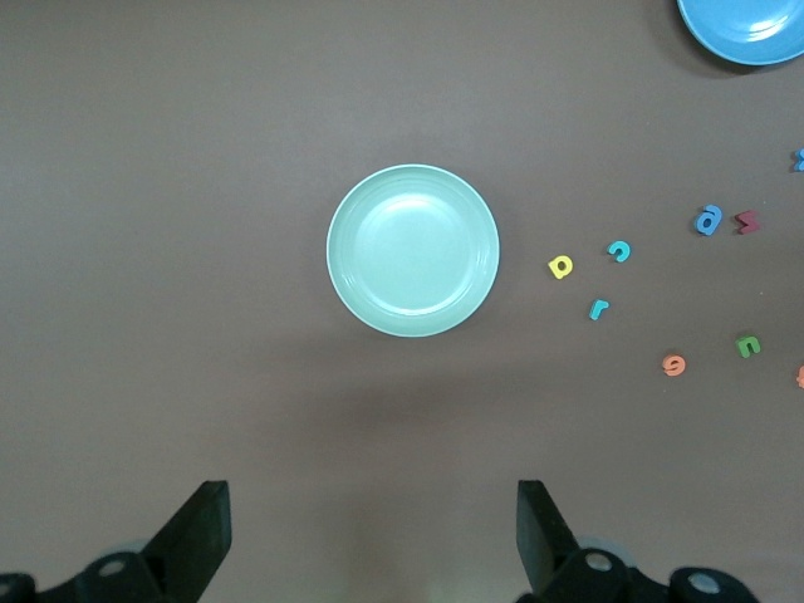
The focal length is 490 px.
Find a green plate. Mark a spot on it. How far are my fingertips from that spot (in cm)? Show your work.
Where the fingertips would meet: at (375, 491), depth ≈ 16.4 cm
Green plate: at (411, 241), depth ≈ 57.3 cm
Ahead = object depth - fingertip depth = 57.3 - 16.4 = 40.9 cm
Right of the fingertips ≈ 1.7 cm
Down from the fingertips ≈ -13.9 cm
Straight-line distance = sqrt(ahead^2 + right^2 + down^2) = sqrt(40.9^2 + 1.7^2 + (-13.9)^2) = 43.2 cm
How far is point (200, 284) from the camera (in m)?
0.59
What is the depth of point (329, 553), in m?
0.66
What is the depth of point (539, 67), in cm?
54.4
